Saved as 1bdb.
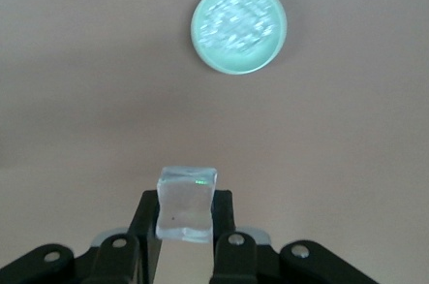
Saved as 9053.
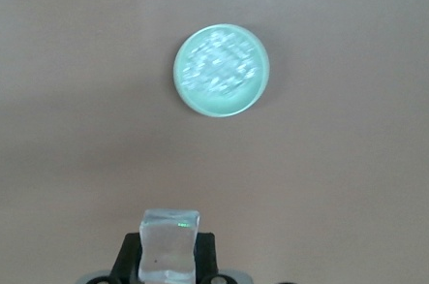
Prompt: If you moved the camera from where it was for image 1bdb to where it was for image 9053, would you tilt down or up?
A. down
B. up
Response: B

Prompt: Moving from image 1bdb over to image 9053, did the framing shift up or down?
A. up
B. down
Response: A

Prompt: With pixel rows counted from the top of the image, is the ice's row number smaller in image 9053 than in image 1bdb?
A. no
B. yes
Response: A

